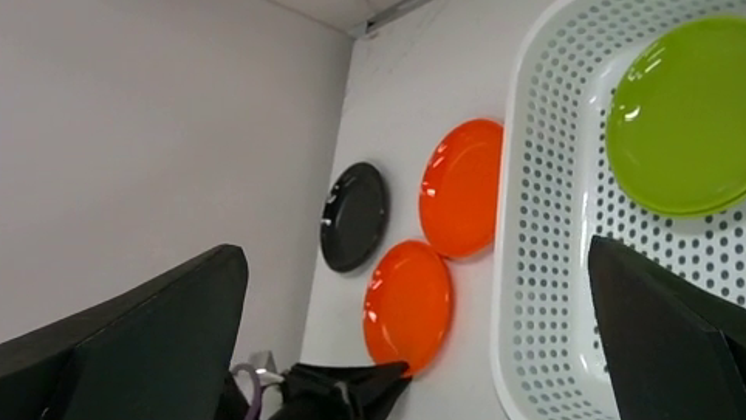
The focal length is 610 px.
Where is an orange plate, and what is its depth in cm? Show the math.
Location: (457, 205)
Edges: (452, 258), (465, 123)
Size in the image = √((465 - 452)² + (258 - 123)²) = 136 px
Physical size ≈ 14.8 cm
Distance from the camera = focal length × physical size / size in the image = 610 × 14.8 / 136 = 66.4 cm
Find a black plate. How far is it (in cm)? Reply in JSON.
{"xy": [358, 205], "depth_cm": 82.5}
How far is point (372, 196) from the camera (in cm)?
80.2
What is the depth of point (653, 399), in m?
0.106
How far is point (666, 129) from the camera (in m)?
0.469
